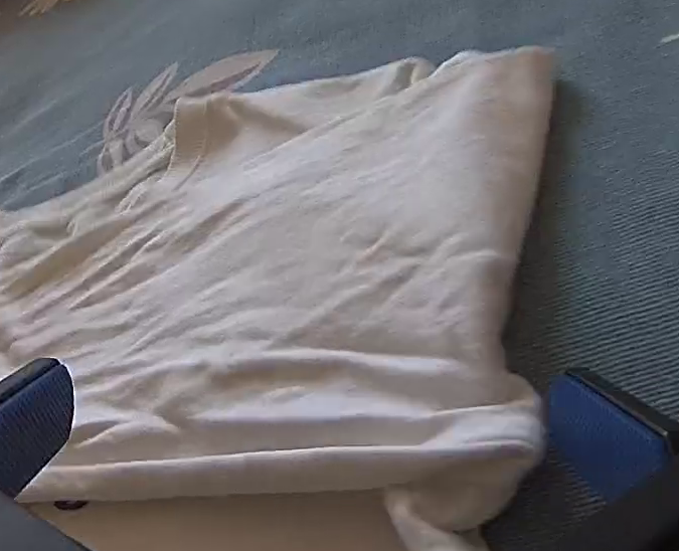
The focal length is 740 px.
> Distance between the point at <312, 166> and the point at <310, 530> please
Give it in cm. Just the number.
12.8
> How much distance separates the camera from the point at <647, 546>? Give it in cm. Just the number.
6.8
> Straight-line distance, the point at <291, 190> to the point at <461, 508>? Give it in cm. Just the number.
13.1
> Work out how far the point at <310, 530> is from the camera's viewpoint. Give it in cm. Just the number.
17.7
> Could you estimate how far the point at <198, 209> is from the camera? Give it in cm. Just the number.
27.6
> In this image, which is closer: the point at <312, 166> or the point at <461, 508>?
point at <461, 508>
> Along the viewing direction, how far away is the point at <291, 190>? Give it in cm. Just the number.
25.1
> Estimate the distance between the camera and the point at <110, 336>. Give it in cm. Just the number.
25.7
